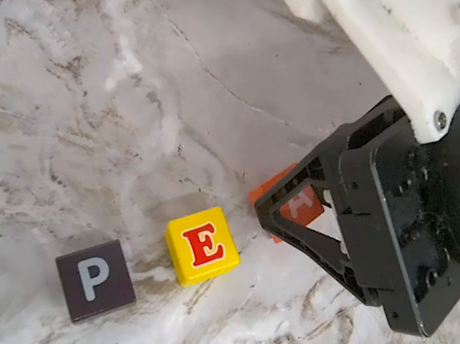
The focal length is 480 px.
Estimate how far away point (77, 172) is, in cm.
24.3
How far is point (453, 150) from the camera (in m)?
0.152
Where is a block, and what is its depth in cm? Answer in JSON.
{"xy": [203, 252], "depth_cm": 22.7}
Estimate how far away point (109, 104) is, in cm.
25.6
